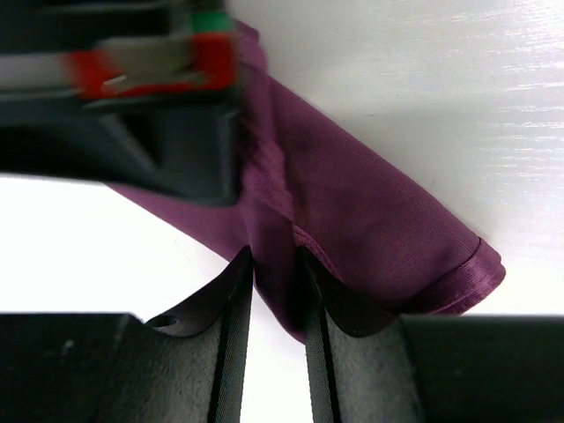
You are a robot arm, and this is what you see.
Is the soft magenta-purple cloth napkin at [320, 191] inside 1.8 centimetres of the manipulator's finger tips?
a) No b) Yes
a
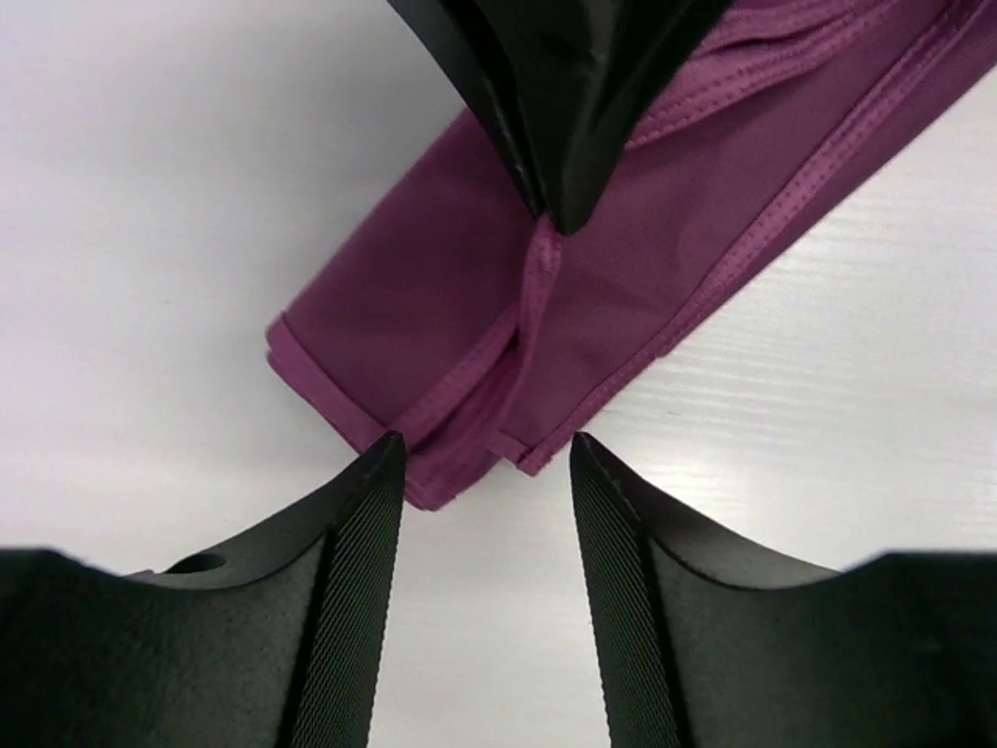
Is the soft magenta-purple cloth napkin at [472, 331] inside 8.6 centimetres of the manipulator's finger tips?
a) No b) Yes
b
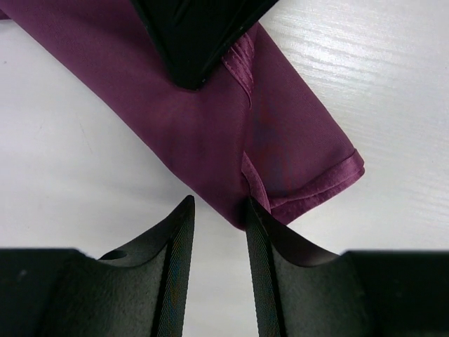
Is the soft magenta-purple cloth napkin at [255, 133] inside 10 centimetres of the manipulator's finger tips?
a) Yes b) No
a
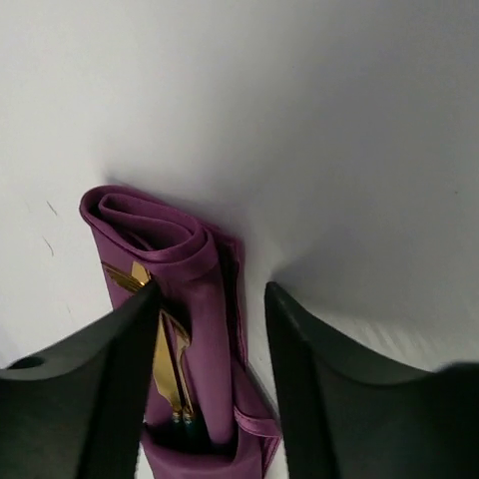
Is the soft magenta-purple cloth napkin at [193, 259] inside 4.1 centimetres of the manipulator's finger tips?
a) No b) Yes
b
